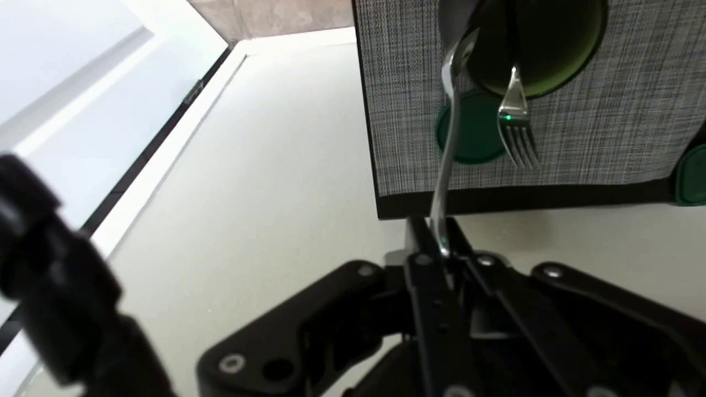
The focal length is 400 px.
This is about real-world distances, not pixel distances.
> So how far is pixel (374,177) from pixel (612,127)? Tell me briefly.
Just about 253 mm.
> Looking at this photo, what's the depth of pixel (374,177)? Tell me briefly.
I'd say 473 mm.
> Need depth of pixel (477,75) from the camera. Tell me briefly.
About 277 mm.
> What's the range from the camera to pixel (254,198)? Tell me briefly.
613 mm or so.
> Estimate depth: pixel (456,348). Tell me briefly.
81 mm or so.
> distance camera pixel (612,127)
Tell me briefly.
Pixel (612,127) sits about 417 mm away.
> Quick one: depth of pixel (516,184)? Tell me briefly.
Roughly 470 mm from the viewpoint.
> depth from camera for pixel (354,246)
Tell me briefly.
I'd estimate 508 mm.
